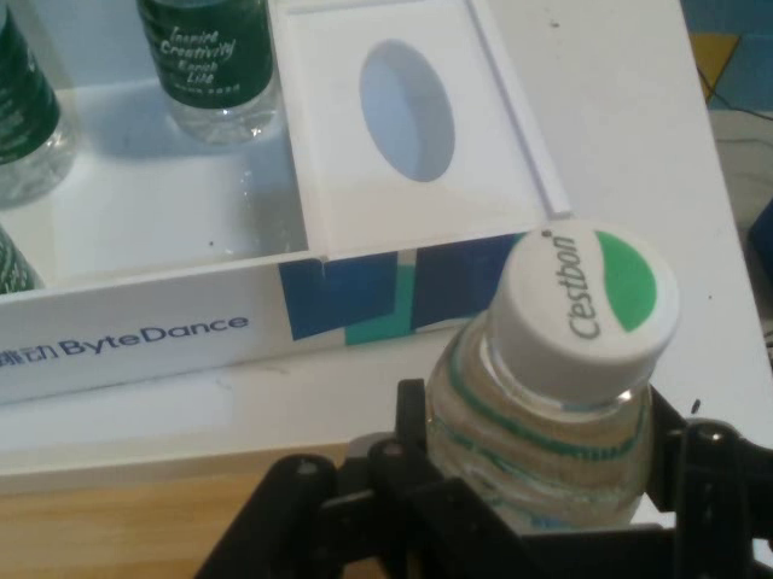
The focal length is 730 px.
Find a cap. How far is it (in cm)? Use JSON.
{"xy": [586, 302], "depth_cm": 13.8}
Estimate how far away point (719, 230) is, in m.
0.392
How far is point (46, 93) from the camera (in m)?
0.356
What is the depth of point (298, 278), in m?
0.288
